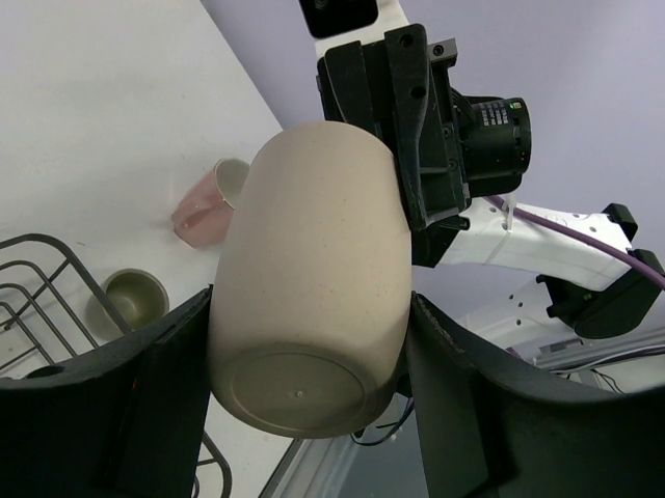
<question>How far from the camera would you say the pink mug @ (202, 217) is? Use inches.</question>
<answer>18.5 in.</answer>
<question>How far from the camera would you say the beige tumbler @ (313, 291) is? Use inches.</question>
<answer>4.2 in.</answer>
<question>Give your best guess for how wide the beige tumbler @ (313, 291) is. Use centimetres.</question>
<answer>5.9 cm.</answer>
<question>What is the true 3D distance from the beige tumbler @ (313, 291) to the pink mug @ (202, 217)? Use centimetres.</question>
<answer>39.5 cm.</answer>
